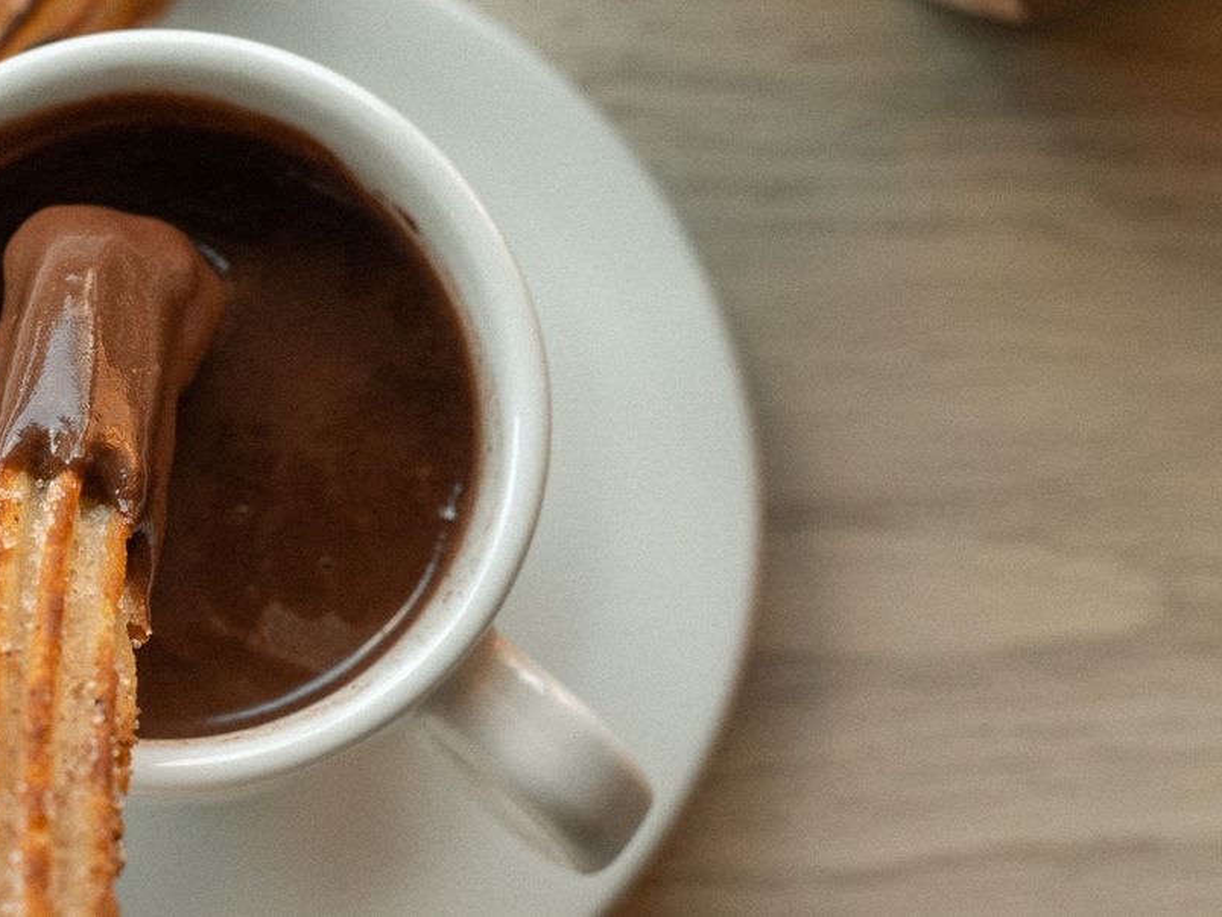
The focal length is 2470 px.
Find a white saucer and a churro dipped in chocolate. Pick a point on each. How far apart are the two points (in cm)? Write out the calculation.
White saucer: at (590, 551), depth: about 32.0 cm
Churro dipped in chocolate: at (58, 557), depth: about 24.8 cm
Difference across the image: about 5.8 cm
Depth difference = 32.0 - 24.8 = 7.2 cm
Straight-line distance = sqrt(difference across the image^2 + depth difference^2) = sqrt(5.8^2 + 7.2^2) = 9.2 cm
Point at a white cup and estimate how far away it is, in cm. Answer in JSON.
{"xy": [462, 607], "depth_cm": 27.3}
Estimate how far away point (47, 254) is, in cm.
26.9
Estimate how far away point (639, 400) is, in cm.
32.1
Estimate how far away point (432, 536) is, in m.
0.292
